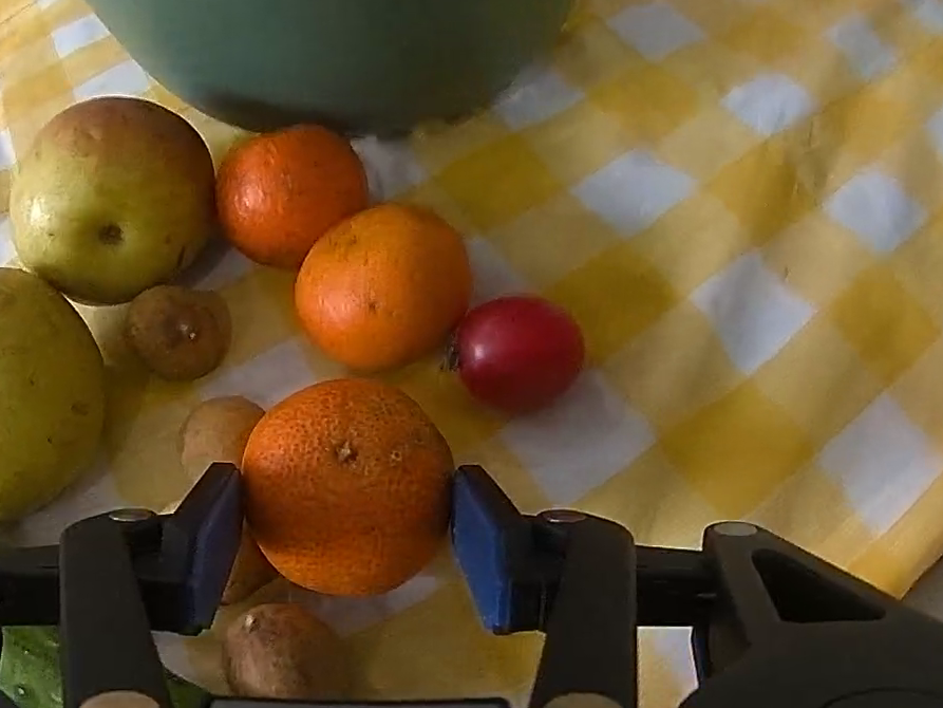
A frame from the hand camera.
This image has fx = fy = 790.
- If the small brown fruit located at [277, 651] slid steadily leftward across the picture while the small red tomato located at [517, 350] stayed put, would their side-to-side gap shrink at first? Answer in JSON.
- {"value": "no"}
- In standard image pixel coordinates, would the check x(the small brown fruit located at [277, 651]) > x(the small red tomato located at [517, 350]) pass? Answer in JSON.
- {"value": "no"}
